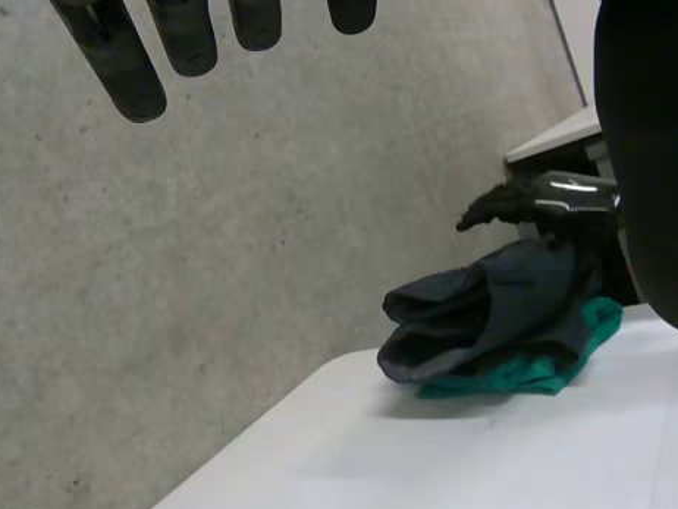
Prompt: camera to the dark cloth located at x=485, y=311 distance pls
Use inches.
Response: 22.3 inches.

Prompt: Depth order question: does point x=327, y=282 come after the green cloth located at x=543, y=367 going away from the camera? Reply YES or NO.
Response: YES.

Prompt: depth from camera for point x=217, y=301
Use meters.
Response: 0.820 meters.

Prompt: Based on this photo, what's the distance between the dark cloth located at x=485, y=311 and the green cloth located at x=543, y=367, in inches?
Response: 3.0 inches.

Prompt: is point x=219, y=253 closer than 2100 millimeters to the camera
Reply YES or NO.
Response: YES.

